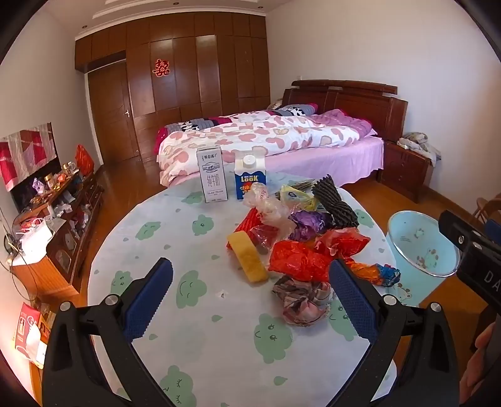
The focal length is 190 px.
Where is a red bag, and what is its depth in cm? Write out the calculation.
Pixel: (300, 260)
Edges: (295, 279), (306, 244)
Span in the image = √((306 − 295)² + (279 − 244)²) = 37 px
Physical span ≈ 4.3 cm
Depth = focal length × physical span / span in the image = 190 × 4.3 / 37 = 22.1 cm
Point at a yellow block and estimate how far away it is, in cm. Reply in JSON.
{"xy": [247, 260], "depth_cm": 26.6}
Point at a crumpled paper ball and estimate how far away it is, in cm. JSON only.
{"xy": [300, 300], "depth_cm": 20.7}
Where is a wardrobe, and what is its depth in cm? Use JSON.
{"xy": [194, 72], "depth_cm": 267.3}
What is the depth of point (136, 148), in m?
3.181
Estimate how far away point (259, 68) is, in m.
3.159
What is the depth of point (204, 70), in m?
2.739
